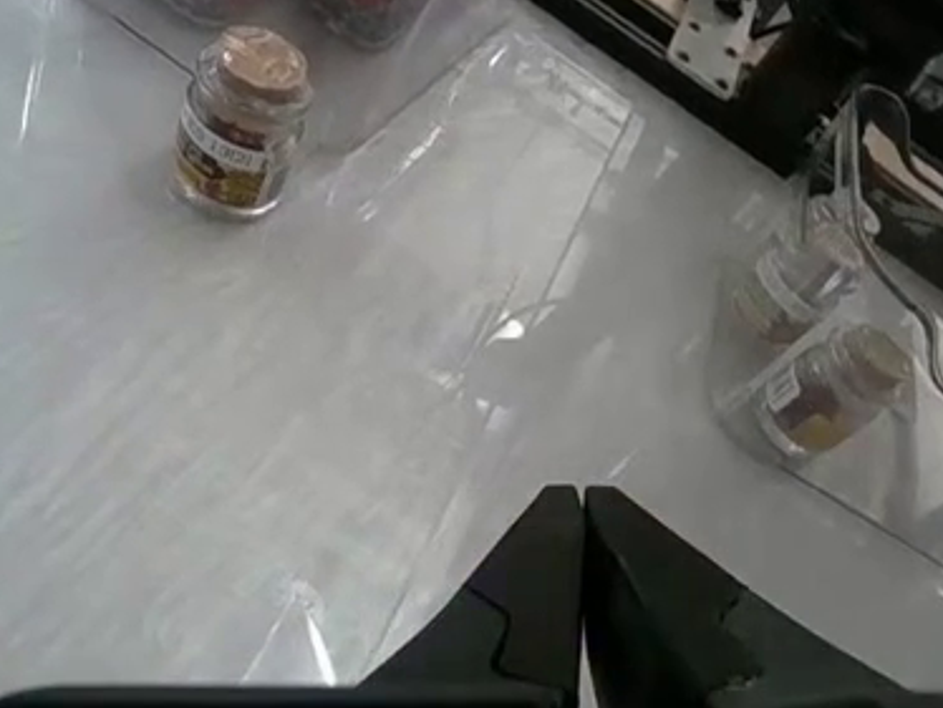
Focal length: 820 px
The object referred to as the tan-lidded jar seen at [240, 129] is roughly 67mm long.
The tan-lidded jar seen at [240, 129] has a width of 39mm.
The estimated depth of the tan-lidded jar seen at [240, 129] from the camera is 279mm.
